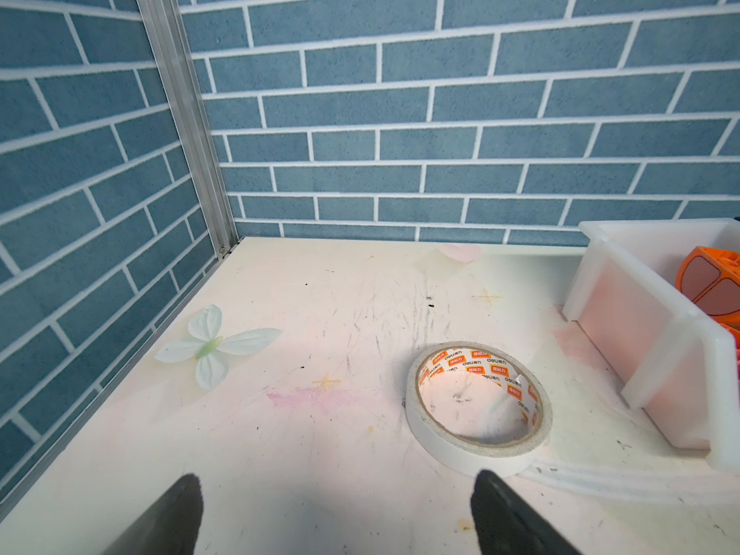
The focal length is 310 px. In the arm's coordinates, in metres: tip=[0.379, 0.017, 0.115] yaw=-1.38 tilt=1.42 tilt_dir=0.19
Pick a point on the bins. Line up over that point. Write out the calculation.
Bins: pixel (644, 344)
Spot straight below the gripper: below the image
Error right in the image ≈ 0.218 m
Error up in the image ≈ 0.115 m
Image right, in the arm's axes = (cos(yaw), sin(yaw)) = (cos(-1.38), sin(-1.38)) = (0.190, -0.982)
Image up, in the arm's axes = (-sin(yaw), cos(yaw)) = (0.982, 0.190)
Move = error right × image right + error up × image up = 0.218 × (0.190, -0.982) + 0.115 × (0.982, 0.190) = (0.154, -0.192) m
New position = tip + move = (0.379, 0.017) + (0.154, -0.192) = (0.533, -0.175) m
Length of the move = √(0.154² + (-0.192)²) = 0.246 m
Already lined up (within 0.02 m)? 0.246 ≥ 0.02, so no
